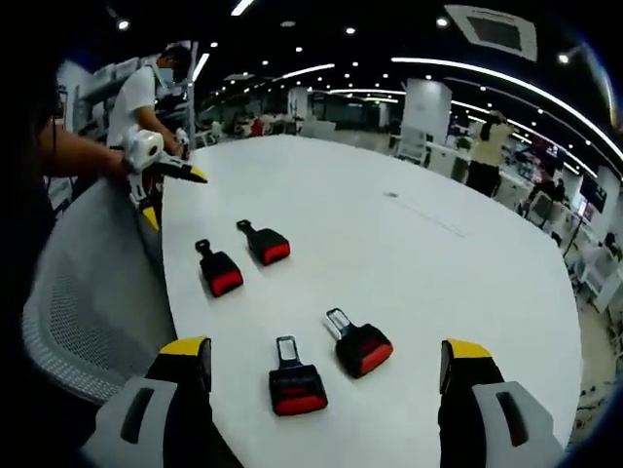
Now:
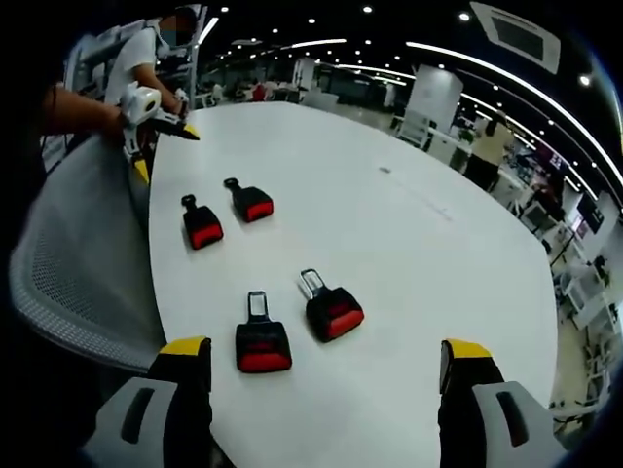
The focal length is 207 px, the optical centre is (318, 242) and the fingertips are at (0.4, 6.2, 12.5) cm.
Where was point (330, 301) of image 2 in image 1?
[359, 339]
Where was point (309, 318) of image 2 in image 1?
[339, 357]
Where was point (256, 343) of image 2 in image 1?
[290, 388]
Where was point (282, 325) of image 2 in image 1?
[315, 367]
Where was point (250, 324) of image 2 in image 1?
[282, 369]
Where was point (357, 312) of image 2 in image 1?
[386, 346]
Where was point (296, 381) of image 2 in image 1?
[332, 419]
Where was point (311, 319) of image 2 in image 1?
[342, 358]
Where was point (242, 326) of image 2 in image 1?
[275, 372]
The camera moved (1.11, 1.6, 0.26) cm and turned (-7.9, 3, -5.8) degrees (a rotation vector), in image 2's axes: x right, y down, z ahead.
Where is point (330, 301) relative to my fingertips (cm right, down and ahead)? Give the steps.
Match in image 1: (359, 339)
Lens distortion: small
Without the rotation = (359, 339) rotated by (7.9, -3, 5.8) degrees = (338, 308)
Shift in x = 338 - 330 = 8 px, too small to triangulate
Estimated depth ≈ 21.4 cm
Right of the camera ≈ 1.3 cm
Down from the camera ≈ 6.3 cm
From the fingertips = (right, down, depth) - fingertips = (1.3, 6.3, 21.4) - (0.4, 6.2, 12.5) = (0.9, 0.1, 8.9) cm
Is that point where the fingertips would close? no
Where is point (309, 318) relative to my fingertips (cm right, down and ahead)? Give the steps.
Match in image 1: (339, 357)
Lens distortion: too large to triangulate
Estimated depth ≈ 22.0 cm
Right of the camera ≈ -1.0 cm
Down from the camera ≈ 8.5 cm
From the fingertips = (right, down, depth) - fingertips = (-1.0, 8.5, 22.0) - (0.4, 6.2, 12.5) = (-1.4, 2.3, 9.5) cm
Is that point where the fingertips would close? no
